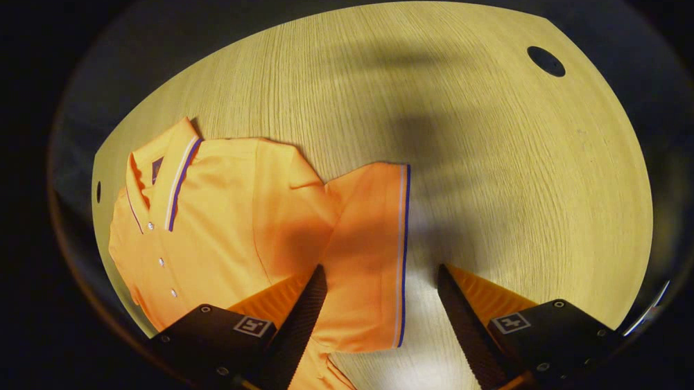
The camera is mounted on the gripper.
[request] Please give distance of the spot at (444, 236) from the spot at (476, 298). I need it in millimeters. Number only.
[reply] 55
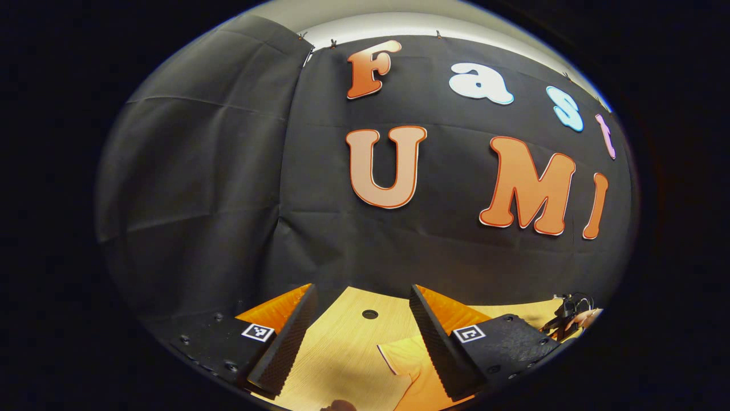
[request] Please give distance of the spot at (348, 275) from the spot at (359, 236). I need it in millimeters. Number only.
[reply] 235
